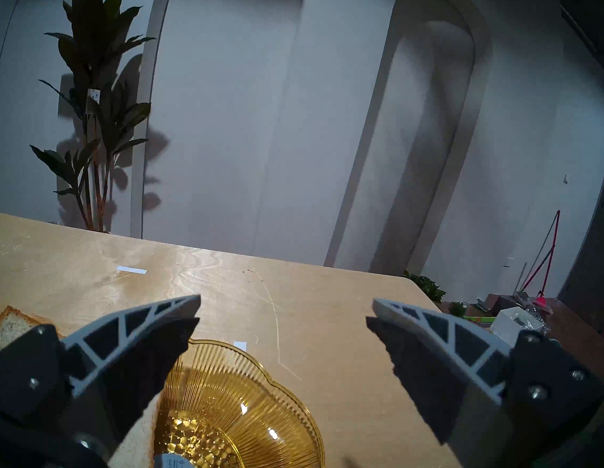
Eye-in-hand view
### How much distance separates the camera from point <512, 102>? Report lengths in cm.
160.7cm.

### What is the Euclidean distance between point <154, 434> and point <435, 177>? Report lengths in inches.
85.9in.

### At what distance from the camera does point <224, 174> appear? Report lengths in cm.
166.0cm.

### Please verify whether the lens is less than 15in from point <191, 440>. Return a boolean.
True

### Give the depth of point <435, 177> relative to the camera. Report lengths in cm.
193.0cm.

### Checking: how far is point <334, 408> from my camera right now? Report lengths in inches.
9.6in.

